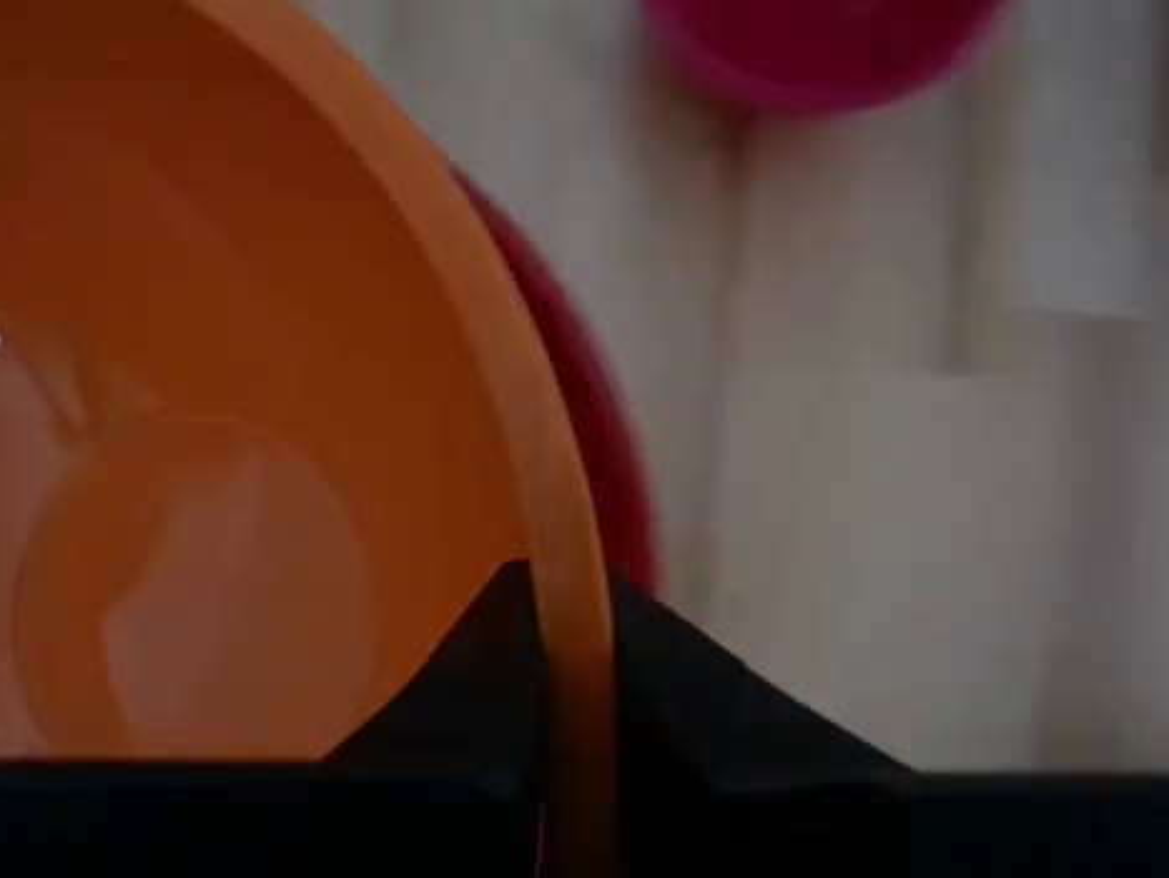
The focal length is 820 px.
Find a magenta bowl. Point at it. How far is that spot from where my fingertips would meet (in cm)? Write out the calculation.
Where the fingertips would meet: pixel (554, 596), depth ≈ 10.9 cm
Magenta bowl: pixel (778, 53), depth ≈ 26.3 cm
Ahead = object depth - fingertip depth = 26.3 - 10.9 = 15.4 cm
Right of the fingertips ≈ 8.8 cm
Down from the fingertips ≈ -14.9 cm
Distance = √(ahead² + right² + down²) = √(15.4² + 8.8² + (-14.9)²) = 23.2 cm
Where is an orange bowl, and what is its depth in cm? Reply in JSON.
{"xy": [121, 442], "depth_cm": 15.8}
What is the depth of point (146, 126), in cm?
13.5
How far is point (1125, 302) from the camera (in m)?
0.276
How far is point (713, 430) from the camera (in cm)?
28.3
